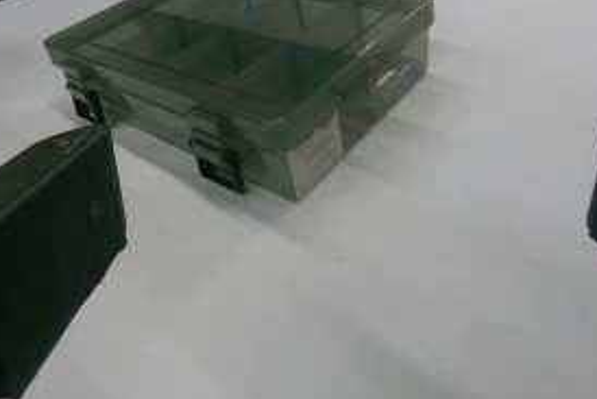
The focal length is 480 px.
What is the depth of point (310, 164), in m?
0.210
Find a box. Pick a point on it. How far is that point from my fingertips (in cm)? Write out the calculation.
Where the fingertips would meet: at (359, 175), depth ≈ 11.2 cm
Box: at (227, 55), depth ≈ 27.8 cm
Ahead = object depth - fingertip depth = 27.8 - 11.2 = 16.6 cm
Right of the fingertips ≈ -6.4 cm
Down from the fingertips ≈ -6.1 cm
Straight-line distance = √(ahead² + right² + down²) = √(16.6² + (-6.4)² + (-6.1)²) = 18.8 cm
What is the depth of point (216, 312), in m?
0.176
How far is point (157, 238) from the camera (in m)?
0.209
